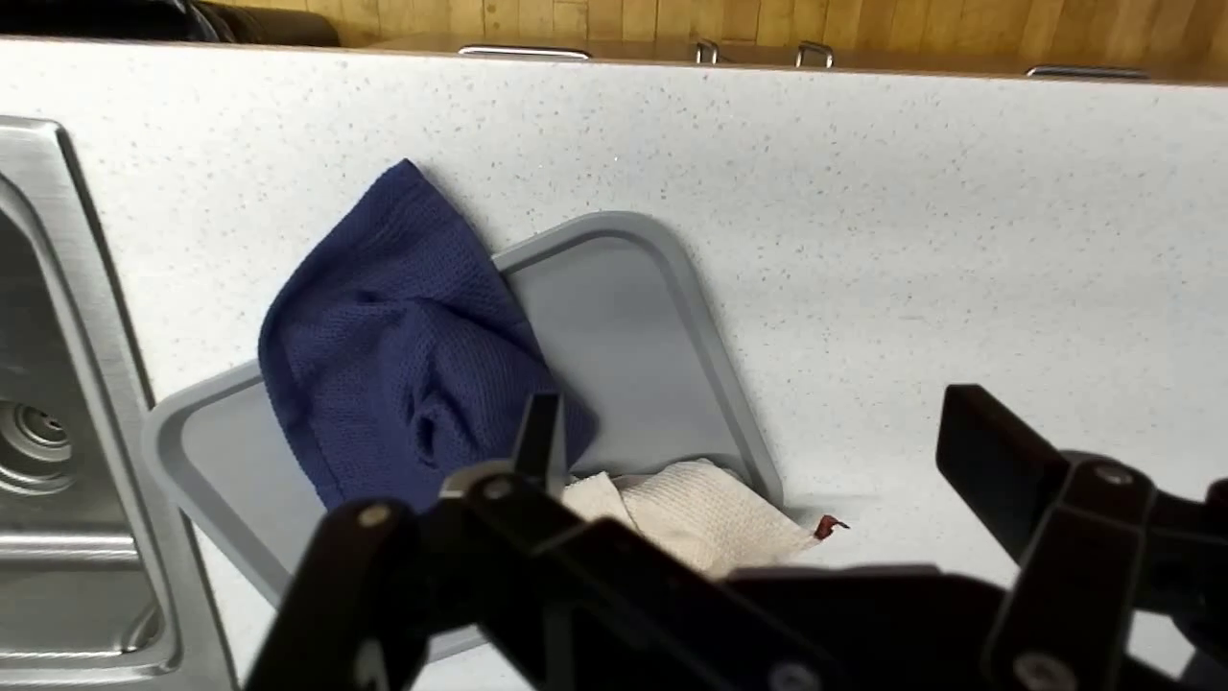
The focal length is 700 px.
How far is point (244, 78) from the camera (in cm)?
40.8
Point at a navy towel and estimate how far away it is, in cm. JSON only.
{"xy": [403, 368], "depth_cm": 43.1}
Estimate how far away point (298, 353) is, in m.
0.462
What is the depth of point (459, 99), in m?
0.419
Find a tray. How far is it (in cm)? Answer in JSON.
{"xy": [599, 274], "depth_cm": 46.9}
